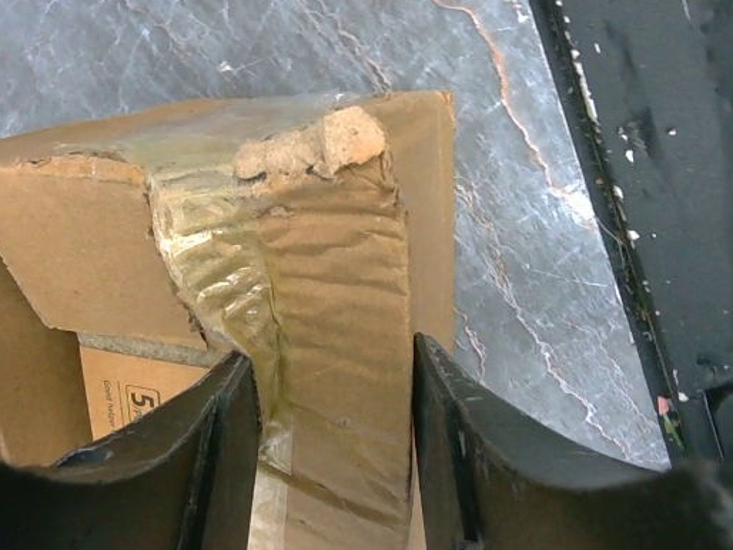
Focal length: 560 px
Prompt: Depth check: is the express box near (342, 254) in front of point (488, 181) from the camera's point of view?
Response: Yes

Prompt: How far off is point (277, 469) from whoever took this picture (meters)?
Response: 0.142 m

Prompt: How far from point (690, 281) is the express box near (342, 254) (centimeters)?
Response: 17.4 cm

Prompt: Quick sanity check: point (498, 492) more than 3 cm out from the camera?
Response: Yes

